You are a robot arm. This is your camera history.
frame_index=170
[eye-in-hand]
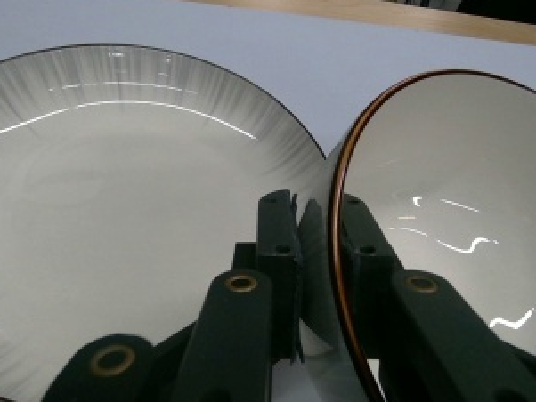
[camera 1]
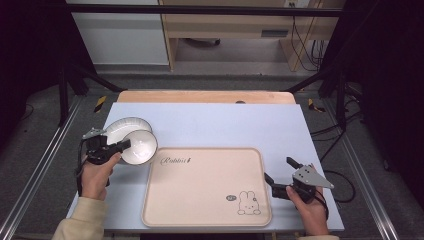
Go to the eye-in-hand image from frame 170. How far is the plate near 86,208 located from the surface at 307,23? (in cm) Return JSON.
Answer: {"answer_cm": 26}
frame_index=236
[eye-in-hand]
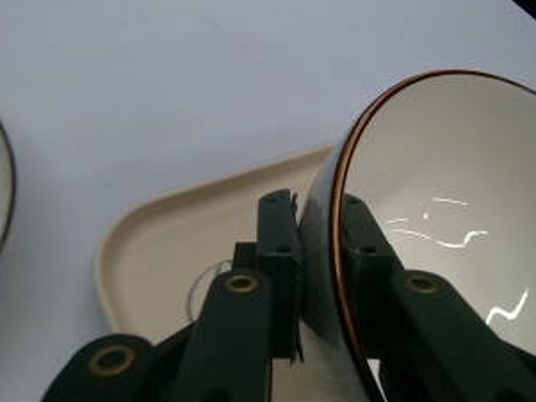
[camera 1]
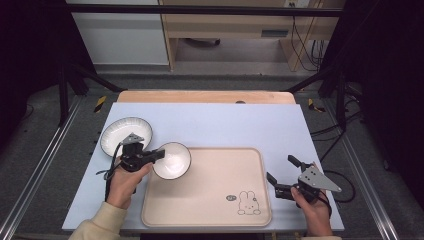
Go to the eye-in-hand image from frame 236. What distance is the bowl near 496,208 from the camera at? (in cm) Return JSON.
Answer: {"answer_cm": 12}
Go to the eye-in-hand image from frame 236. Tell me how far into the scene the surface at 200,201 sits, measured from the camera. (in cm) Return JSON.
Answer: {"answer_cm": 19}
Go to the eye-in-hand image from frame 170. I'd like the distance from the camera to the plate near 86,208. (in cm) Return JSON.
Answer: {"answer_cm": 18}
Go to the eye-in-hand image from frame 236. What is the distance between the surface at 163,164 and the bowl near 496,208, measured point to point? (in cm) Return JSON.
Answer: {"answer_cm": 15}
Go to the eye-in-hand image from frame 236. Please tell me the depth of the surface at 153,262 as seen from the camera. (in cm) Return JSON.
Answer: {"answer_cm": 17}
